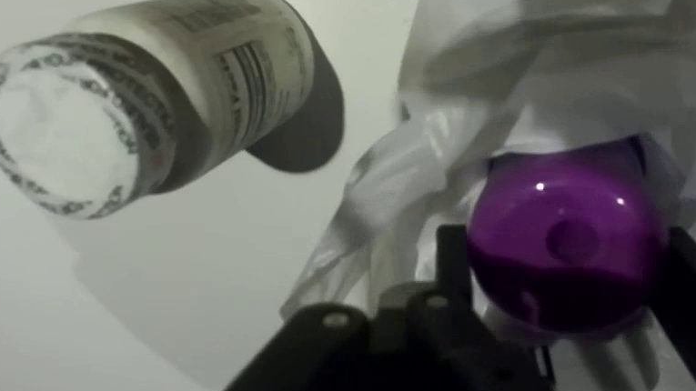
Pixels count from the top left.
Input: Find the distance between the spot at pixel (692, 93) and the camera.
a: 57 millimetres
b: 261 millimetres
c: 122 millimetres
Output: c: 122 millimetres
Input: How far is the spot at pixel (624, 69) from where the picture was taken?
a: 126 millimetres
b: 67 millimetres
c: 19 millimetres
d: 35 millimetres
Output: a: 126 millimetres
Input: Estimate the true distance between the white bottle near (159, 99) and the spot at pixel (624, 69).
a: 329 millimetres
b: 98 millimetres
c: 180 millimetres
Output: b: 98 millimetres
